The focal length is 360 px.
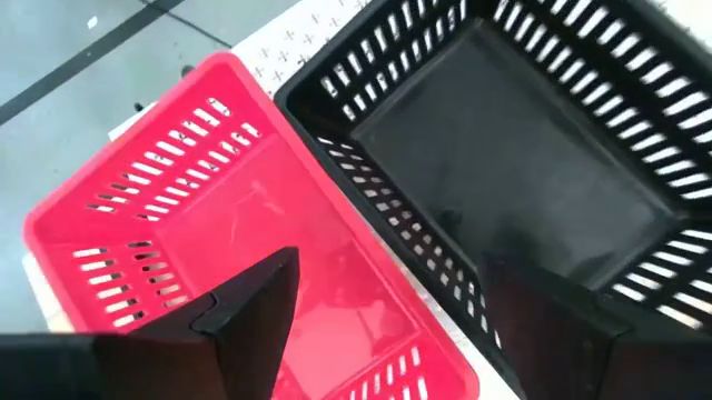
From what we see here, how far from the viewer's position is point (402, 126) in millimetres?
308

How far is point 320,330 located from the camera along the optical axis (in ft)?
1.000

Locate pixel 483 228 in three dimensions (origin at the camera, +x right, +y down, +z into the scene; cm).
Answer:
(10.1, 2.0, 29.1)

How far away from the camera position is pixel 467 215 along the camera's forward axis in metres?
0.294

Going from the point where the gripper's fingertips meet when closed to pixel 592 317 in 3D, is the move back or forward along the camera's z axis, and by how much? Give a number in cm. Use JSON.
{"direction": "back", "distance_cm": 4.6}

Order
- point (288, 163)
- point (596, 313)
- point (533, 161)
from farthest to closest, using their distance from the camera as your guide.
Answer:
point (288, 163) > point (533, 161) > point (596, 313)

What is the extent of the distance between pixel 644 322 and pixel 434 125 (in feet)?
0.845

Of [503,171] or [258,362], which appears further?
[503,171]

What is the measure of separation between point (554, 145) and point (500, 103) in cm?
5.4

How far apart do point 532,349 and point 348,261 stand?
0.230 metres

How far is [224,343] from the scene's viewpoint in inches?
2.42

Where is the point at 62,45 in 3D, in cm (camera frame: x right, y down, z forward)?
(-33.2, -17.8, 40.0)

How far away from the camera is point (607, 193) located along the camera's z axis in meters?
0.275

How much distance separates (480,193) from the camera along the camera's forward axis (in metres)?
0.294

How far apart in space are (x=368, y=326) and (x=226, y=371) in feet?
0.815

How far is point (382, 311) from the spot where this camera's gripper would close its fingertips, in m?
0.200

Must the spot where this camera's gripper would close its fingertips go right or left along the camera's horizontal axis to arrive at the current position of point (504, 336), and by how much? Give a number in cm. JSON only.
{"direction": "right", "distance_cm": 2.7}

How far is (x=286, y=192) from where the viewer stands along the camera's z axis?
1.039 feet

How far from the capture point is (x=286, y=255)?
99 millimetres

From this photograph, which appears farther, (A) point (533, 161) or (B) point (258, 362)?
(A) point (533, 161)

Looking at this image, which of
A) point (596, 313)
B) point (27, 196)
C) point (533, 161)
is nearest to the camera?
point (596, 313)

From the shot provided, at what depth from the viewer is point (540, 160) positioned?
0.287 meters

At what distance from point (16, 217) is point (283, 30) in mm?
356

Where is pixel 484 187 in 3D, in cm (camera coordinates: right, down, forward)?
(10.2, -1.3, 29.3)

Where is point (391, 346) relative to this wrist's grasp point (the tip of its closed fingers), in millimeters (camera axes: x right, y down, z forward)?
(16, 97, 182)

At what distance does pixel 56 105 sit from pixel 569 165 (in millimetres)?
520

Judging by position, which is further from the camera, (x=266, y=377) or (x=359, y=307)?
(x=359, y=307)
